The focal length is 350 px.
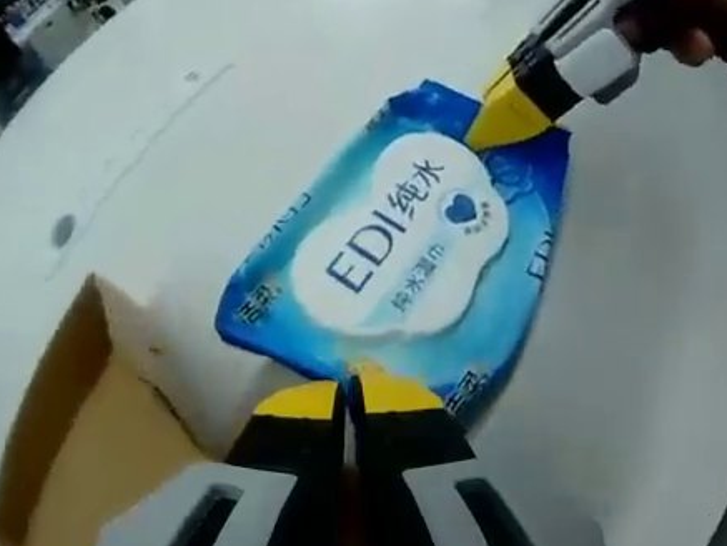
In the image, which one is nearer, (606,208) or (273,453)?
(273,453)

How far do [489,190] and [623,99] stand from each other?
196 millimetres

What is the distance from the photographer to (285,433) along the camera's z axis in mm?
76

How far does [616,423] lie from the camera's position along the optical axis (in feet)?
0.463

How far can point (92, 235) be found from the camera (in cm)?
24.0

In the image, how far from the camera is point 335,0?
12.53 inches

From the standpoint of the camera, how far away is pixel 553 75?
4.36 inches

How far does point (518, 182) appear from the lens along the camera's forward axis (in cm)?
16.3

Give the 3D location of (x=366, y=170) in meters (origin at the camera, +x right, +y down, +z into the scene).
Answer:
(0.002, -0.050, 0.169)

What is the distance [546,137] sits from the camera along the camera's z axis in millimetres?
163

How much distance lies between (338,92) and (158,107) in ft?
0.656

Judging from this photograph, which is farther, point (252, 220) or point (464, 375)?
point (252, 220)

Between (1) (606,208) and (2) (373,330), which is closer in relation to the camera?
(2) (373,330)

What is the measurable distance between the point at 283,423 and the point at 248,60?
339 millimetres

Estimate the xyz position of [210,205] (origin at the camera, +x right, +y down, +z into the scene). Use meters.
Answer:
(-0.108, -0.045, 0.229)

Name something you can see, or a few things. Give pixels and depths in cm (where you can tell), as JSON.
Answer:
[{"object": "brown cardboard shoe box", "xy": [80, 448]}, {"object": "round white table", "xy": [222, 40], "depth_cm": 32.1}]

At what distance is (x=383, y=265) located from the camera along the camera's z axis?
0.505 feet
